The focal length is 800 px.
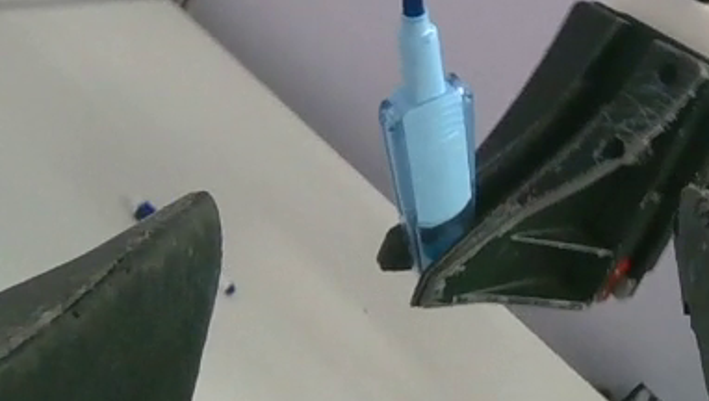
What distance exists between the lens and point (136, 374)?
0.116 metres

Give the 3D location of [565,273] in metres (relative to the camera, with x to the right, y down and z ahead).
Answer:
(0.075, 0.026, 0.280)

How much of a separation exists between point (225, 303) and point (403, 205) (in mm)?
444

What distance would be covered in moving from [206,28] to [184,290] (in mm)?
927

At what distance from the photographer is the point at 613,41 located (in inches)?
10.80

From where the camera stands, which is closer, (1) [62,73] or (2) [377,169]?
(1) [62,73]

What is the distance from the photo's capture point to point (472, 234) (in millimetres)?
250

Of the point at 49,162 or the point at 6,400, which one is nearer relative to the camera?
the point at 6,400

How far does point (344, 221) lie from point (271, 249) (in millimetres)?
107

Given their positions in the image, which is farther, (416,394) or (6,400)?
(416,394)

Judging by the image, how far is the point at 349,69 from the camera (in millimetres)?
930

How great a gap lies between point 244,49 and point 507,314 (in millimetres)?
457

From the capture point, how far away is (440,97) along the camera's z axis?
213mm

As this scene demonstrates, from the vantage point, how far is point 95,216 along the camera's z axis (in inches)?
26.08

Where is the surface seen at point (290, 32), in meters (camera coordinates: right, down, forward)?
(-0.075, -0.203, 0.959)

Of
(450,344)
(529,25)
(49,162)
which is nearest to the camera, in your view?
(49,162)

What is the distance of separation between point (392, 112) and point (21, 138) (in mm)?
546

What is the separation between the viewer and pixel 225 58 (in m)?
0.933

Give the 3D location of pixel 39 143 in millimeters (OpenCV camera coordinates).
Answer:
(-256, -49, 692)

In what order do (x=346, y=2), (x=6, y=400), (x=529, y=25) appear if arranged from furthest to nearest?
(x=346, y=2), (x=529, y=25), (x=6, y=400)

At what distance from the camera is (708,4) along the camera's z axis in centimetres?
26.6

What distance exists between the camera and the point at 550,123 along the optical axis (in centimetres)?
27.4

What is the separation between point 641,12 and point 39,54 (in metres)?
0.635
